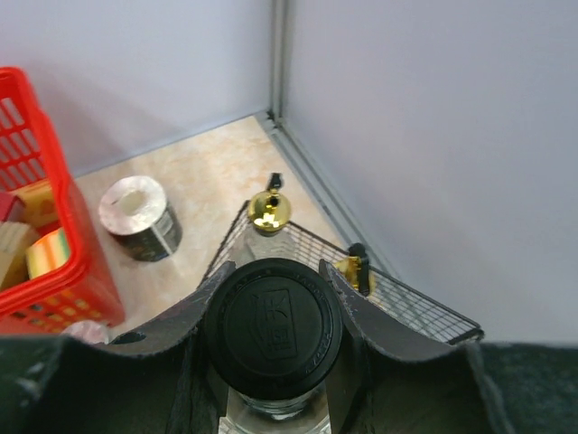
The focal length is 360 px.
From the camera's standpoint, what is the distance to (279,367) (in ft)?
0.272

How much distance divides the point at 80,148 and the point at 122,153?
7.2cm

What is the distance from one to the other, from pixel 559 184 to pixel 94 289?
48.3cm

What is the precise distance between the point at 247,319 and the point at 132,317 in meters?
0.512

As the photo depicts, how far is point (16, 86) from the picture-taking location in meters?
0.446

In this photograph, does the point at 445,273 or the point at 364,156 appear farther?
the point at 364,156

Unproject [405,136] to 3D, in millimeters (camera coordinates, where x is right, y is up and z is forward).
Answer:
(157, 113, 477)

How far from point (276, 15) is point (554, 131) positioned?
47.1 cm

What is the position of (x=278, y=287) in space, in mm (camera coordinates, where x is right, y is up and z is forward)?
(-3, -17, 91)

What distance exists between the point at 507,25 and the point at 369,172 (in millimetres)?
302

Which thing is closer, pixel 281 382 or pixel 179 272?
pixel 281 382

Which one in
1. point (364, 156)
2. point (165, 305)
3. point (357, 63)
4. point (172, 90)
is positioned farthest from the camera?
point (172, 90)

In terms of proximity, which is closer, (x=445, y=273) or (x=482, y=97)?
(x=482, y=97)

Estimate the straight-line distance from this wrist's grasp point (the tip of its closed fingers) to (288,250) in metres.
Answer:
0.194

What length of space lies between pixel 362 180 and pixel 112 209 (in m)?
0.402

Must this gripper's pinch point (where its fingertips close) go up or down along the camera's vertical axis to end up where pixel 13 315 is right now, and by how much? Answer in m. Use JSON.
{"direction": "down", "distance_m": 0.072}

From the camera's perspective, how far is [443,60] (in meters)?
0.375

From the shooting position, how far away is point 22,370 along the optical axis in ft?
0.104

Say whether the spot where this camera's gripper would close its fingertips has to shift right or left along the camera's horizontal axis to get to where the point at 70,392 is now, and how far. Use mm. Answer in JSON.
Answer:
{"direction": "left", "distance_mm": 18}

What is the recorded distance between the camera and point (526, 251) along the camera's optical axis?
379mm

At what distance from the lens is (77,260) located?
12.54 inches

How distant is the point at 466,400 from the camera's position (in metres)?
0.036

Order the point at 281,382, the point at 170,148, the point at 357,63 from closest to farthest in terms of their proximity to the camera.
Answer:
the point at 281,382 < the point at 357,63 < the point at 170,148

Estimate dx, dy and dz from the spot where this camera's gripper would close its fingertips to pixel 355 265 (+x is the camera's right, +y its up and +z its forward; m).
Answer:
(0.047, -0.009, 0.082)

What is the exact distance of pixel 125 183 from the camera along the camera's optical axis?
526 millimetres

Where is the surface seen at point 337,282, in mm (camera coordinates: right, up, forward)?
(16, -21, 116)

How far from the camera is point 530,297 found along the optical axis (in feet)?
1.302
